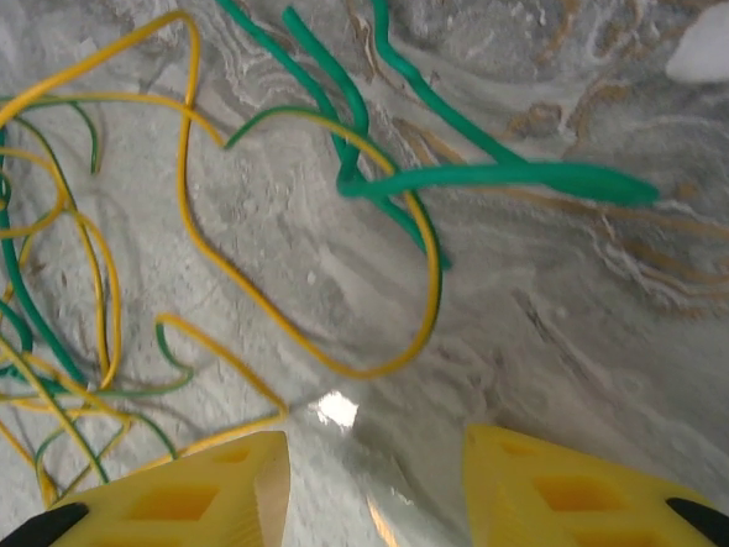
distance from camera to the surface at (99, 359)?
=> 14.2 cm
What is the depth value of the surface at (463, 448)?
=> 9.4 cm
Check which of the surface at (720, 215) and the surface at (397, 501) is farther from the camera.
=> the surface at (397, 501)
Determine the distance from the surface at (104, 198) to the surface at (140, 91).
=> 3.2 cm
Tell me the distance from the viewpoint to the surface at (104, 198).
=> 13.8 cm
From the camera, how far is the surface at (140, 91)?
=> 13.1 cm
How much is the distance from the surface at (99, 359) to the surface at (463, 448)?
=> 10.9 cm
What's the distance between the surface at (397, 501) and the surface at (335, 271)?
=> 5.1 cm
